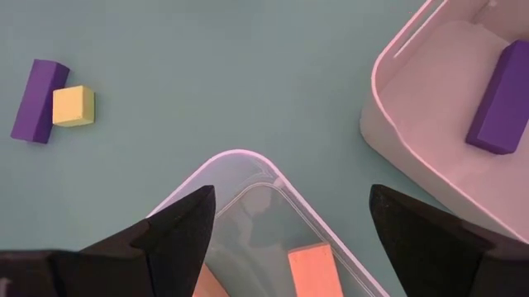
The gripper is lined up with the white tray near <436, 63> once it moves 5 inches to the right and 2 inches up.
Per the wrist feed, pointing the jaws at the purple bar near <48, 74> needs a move up.
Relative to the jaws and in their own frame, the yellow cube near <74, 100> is 7 inches to the left, 1 inch up and 5 inches forward.
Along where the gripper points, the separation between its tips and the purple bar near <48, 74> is 6 inches.
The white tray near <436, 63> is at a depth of 8 inches.
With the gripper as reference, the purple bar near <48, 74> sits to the left.
